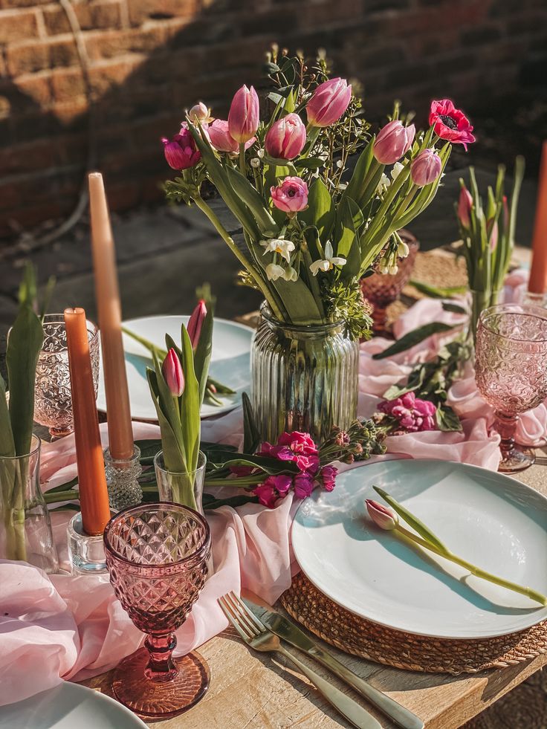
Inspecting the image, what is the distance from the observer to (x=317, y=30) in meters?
3.94

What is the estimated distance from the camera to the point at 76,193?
356cm

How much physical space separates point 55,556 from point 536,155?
4.18 m

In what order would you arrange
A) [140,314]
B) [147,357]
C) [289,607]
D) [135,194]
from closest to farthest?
[289,607]
[147,357]
[140,314]
[135,194]

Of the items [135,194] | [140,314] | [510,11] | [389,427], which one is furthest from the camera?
[510,11]

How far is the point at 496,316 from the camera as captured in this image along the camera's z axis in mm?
1203

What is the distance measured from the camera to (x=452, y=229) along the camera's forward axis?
58.4 inches

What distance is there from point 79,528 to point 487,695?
432 mm

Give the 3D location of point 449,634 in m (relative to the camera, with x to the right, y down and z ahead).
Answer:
(0.17, 0.26, 0.82)

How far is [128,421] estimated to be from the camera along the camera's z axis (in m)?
0.88

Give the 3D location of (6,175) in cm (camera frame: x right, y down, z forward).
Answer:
(-103, -73, 332)

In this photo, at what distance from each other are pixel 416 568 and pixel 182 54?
3.09m

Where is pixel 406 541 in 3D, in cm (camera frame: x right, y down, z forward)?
(15, 20, 97)

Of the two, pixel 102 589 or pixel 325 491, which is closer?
pixel 102 589

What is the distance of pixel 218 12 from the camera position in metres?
3.59

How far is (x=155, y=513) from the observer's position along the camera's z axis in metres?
0.80

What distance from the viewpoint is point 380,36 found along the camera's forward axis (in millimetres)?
4160

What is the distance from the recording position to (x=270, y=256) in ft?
3.08

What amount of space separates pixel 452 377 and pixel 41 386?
1.94 ft

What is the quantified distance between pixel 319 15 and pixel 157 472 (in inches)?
137

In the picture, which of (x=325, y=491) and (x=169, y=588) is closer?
(x=169, y=588)

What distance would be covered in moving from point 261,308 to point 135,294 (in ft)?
6.78

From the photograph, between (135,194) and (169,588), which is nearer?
(169,588)
